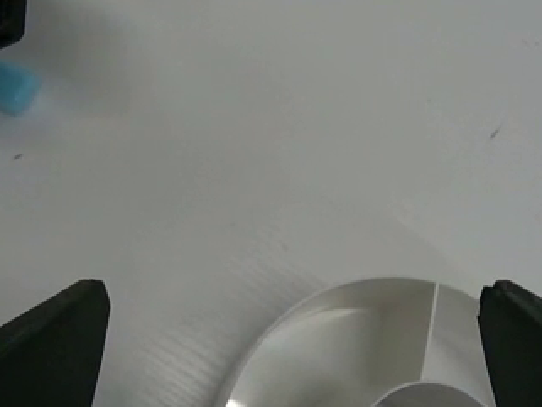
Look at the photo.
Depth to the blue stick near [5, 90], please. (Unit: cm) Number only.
34.8
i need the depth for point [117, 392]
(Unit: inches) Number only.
12.9
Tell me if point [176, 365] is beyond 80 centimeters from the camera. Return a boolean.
false
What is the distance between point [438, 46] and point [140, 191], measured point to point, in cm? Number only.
20.9
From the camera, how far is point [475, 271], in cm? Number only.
37.6
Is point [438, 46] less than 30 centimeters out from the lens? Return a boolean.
false
